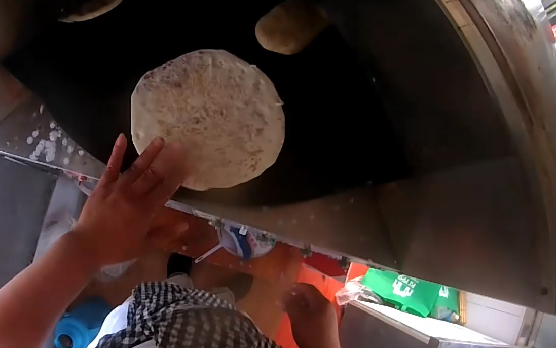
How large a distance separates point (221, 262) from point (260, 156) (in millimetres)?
822

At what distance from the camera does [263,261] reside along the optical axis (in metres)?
1.157

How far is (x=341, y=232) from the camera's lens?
1.608 ft

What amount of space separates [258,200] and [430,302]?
1.336 metres

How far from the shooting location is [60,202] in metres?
0.796

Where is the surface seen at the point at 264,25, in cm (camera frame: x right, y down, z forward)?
(-1.0, -23.8, 46.0)

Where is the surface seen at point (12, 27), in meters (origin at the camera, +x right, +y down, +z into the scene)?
(-0.323, -0.219, 0.267)

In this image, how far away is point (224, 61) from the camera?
0.445 meters

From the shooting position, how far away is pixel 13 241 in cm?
56.1

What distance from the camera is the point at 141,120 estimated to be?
40.2cm

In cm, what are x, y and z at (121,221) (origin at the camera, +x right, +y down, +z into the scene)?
(-17.4, 5.0, 31.6)

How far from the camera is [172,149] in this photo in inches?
15.33

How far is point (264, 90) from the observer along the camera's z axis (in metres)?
0.451

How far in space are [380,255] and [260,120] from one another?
30.2 centimetres

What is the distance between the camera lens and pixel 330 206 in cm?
48.8
